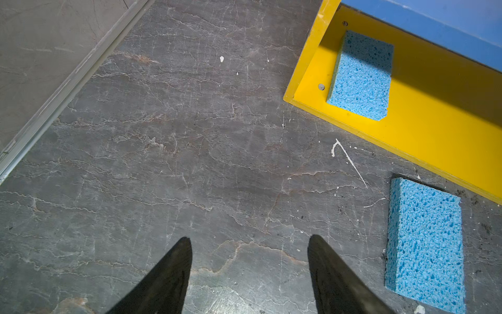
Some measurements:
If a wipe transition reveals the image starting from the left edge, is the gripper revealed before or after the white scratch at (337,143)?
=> before
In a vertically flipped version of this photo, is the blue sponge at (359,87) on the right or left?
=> right
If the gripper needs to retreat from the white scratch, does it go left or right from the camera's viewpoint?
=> left
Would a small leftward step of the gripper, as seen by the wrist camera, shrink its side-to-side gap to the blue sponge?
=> no
